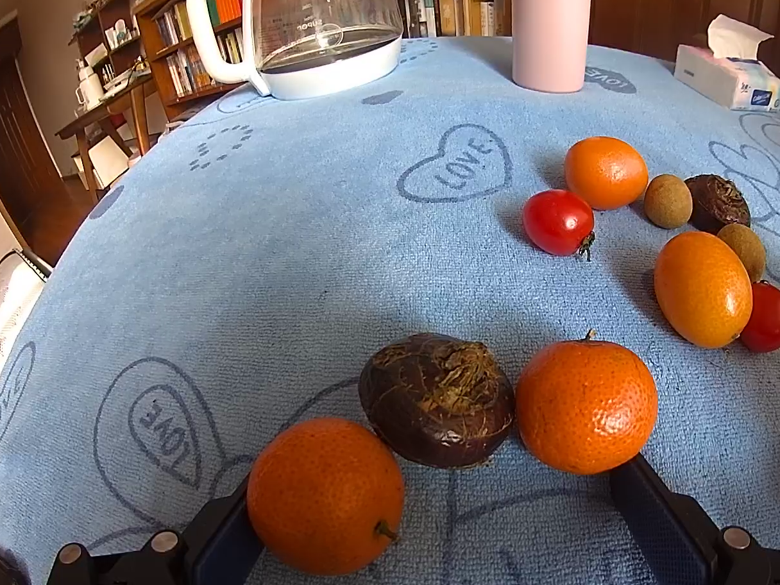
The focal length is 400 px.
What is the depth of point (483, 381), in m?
0.10
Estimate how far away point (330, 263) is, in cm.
15.9
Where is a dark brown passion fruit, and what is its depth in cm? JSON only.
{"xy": [437, 399], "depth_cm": 9.1}
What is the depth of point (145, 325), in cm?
14.4
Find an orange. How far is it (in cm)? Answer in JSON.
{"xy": [325, 494], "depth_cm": 7.8}
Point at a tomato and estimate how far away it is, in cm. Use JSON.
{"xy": [557, 222], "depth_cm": 14.3}
